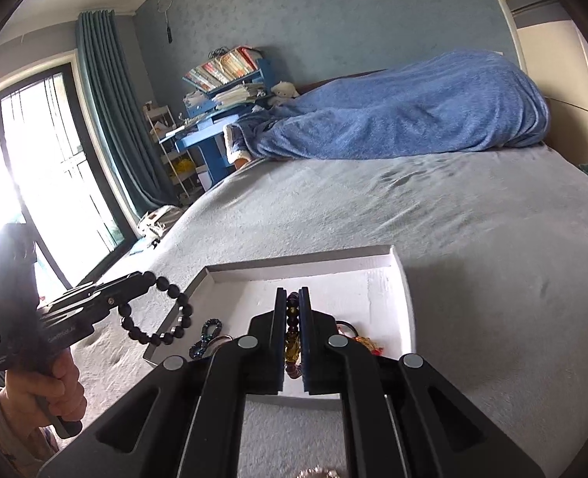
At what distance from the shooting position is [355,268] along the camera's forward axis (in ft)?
1.001

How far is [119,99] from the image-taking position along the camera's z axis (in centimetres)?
136.1

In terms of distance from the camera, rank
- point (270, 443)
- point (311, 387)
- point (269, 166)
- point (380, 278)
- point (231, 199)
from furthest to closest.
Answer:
1. point (269, 166)
2. point (231, 199)
3. point (380, 278)
4. point (270, 443)
5. point (311, 387)

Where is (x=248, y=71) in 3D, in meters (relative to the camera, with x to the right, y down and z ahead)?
(-0.313, -1.163, 1.334)

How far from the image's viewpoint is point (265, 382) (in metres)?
0.062

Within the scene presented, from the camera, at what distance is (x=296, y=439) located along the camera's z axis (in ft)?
0.490

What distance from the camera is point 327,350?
0.073 metres

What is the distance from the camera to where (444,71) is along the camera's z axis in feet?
2.134

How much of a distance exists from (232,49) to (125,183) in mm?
1377

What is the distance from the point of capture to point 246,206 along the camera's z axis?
65.1 cm

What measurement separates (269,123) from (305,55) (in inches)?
32.15

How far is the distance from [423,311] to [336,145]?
2.484 feet

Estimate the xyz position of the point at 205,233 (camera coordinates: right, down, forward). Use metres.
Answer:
(-0.223, -0.013, 0.571)

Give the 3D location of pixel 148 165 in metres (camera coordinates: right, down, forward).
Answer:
(-1.269, -0.643, 1.729)

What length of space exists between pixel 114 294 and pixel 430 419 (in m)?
0.209

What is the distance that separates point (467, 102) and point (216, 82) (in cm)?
160.0

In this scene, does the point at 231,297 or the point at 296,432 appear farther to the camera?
the point at 231,297

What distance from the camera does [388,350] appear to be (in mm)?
200

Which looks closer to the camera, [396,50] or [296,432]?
[296,432]

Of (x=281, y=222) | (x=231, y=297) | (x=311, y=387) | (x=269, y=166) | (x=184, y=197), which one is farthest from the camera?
(x=184, y=197)

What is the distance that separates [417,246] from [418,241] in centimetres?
1.4

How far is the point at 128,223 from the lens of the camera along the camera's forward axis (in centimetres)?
178.1

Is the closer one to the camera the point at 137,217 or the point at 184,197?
the point at 137,217
